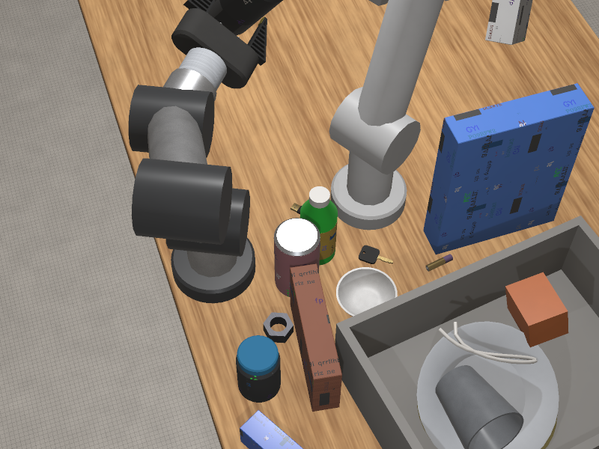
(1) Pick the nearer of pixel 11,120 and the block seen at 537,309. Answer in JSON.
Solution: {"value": "block seen at 537,309"}
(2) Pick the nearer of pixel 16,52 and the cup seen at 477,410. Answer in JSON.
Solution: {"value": "cup seen at 477,410"}
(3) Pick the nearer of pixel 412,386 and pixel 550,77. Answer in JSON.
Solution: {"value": "pixel 412,386"}
